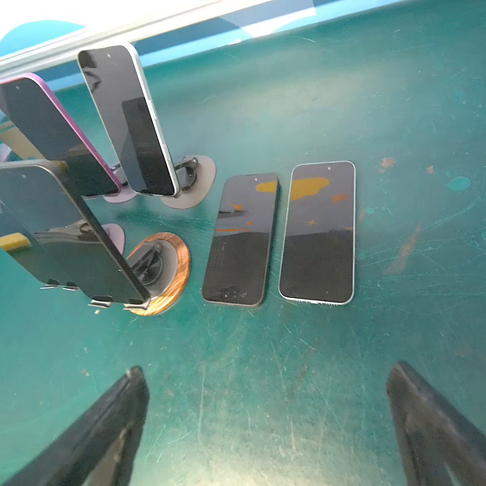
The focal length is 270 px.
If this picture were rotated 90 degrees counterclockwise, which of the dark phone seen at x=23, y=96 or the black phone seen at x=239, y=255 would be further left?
the dark phone

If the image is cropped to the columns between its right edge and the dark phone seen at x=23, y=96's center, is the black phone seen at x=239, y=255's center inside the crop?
yes

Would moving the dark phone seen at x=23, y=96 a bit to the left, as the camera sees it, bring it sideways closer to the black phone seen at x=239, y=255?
no

